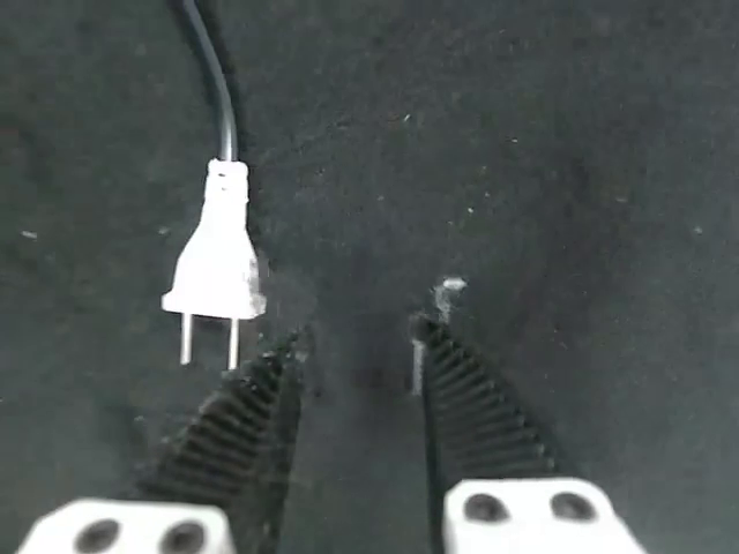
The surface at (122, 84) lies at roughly 4.8 inches from the camera.
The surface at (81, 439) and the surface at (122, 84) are 3.7 inches apart.
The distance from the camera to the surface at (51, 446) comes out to 5.6 inches.
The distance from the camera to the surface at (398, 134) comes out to 5.5 inches.
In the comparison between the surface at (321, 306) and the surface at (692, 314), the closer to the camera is the surface at (321, 306).
